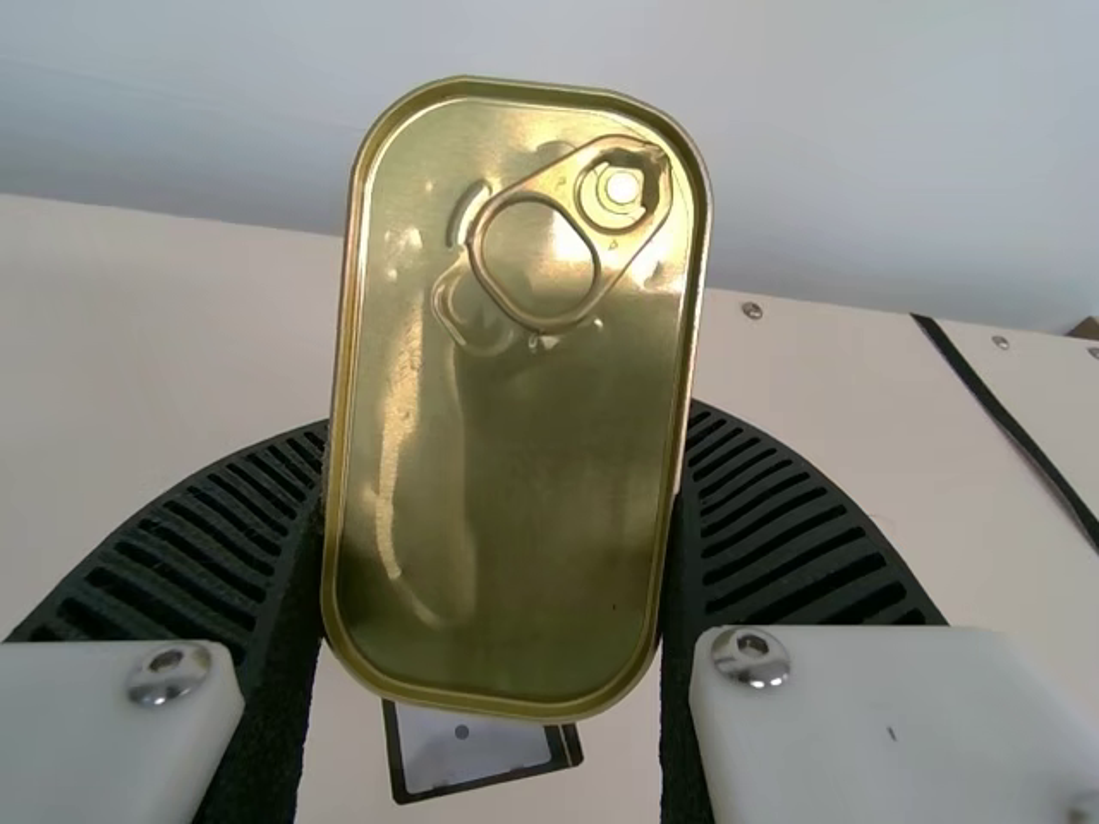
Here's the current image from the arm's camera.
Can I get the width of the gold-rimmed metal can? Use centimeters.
5.1 centimetres

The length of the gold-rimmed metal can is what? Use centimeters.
9.1 centimetres

